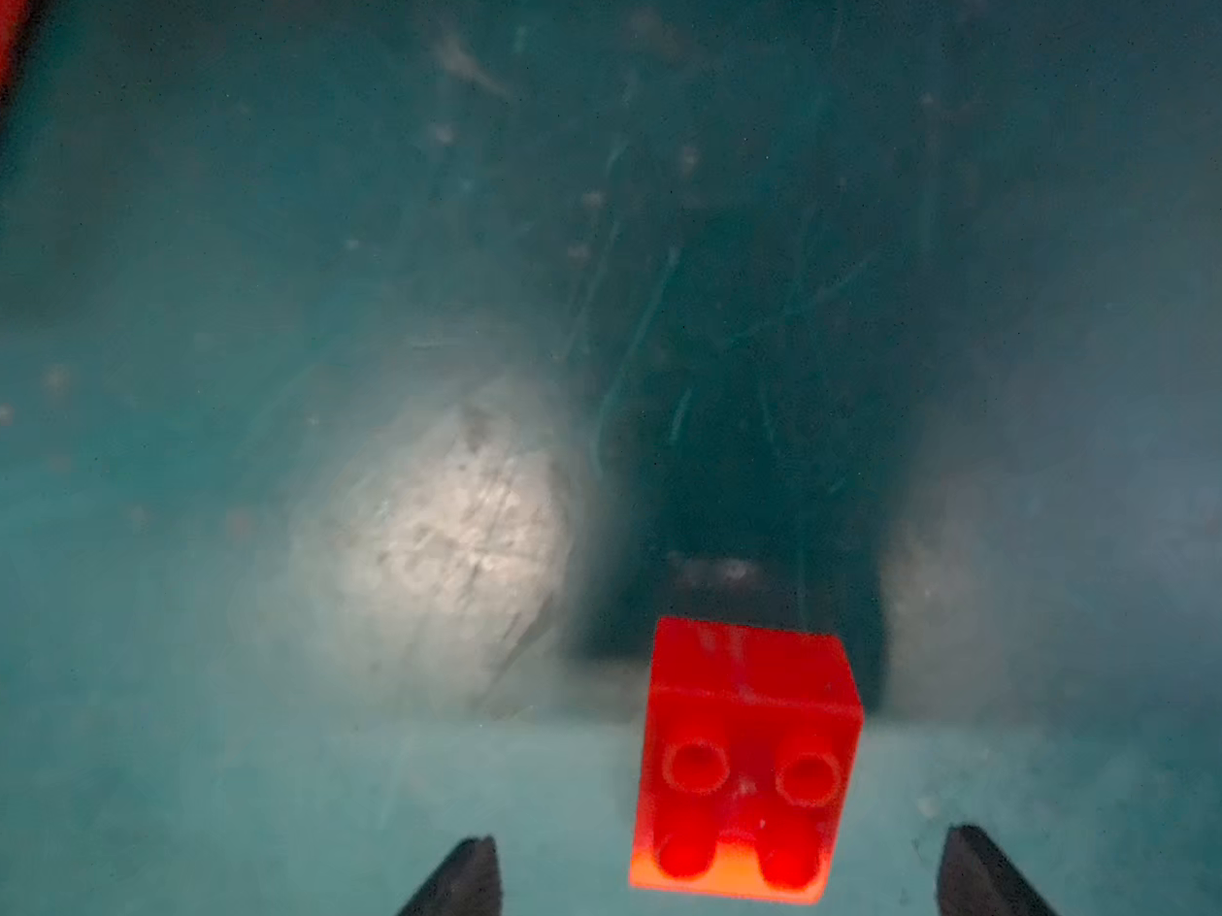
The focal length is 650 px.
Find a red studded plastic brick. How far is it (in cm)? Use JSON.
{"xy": [753, 702], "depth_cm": 9.5}
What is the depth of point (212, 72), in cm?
8.7
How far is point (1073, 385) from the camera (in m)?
0.10
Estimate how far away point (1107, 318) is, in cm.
9.7
